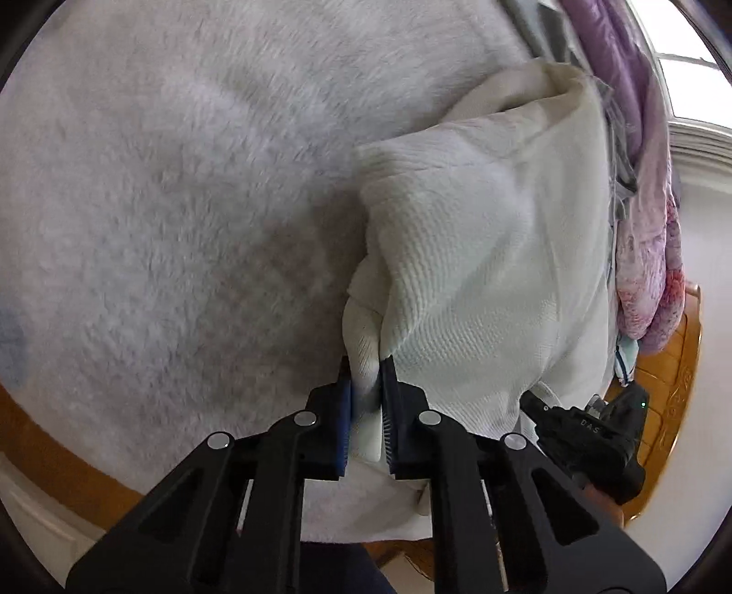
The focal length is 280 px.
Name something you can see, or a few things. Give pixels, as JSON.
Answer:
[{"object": "fleece blanket", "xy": [160, 205]}, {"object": "garment", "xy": [494, 256]}, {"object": "table", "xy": [41, 452]}]

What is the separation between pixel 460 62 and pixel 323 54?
91 millimetres

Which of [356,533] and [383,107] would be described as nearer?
[383,107]

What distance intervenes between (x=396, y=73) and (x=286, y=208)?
0.090 meters

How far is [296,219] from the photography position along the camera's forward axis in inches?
4.15

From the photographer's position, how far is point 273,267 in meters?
0.105

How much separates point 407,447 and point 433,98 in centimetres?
15.8

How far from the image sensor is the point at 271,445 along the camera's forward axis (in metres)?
0.061

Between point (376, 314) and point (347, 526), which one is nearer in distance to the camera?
point (376, 314)

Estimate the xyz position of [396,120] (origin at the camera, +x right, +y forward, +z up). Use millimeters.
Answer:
(15, 115, 83)

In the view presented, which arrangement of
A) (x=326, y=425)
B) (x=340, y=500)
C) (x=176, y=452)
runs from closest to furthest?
1. (x=326, y=425)
2. (x=176, y=452)
3. (x=340, y=500)

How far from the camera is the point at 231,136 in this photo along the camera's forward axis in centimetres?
8.4

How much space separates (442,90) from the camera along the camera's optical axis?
0.400ft

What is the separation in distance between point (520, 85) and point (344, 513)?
0.338 meters

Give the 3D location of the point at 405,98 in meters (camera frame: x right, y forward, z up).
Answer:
(0.020, 0.114, 0.097)

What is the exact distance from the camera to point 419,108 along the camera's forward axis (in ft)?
0.390

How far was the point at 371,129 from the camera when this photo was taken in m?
0.111

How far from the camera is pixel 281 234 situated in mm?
104
